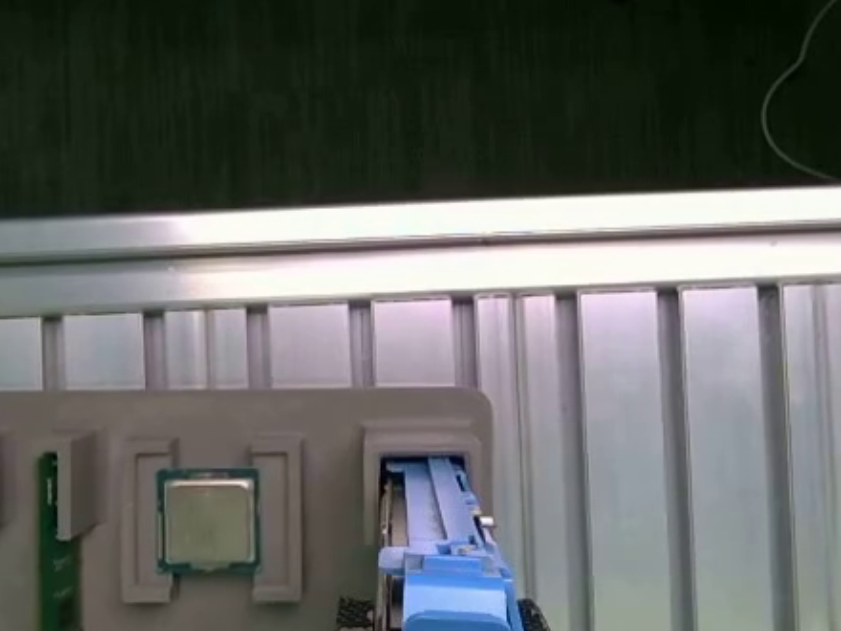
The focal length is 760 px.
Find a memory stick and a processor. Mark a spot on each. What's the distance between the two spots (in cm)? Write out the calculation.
Memory stick: at (56, 605), depth ≈ 26.3 cm
Processor: at (207, 519), depth ≈ 26.8 cm
Offset across the image ≈ 6.0 cm
Depth offset = 26.8 - 26.3 = 0.5 cm
Distance = sqrt(offset across the image^2 + depth offset^2) = sqrt(6.0^2 + 0.5^2) = 6.0 cm
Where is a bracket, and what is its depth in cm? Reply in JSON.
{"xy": [446, 605], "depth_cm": 12.6}
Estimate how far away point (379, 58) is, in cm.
111.5
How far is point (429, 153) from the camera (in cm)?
111.2
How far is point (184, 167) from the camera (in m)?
1.108
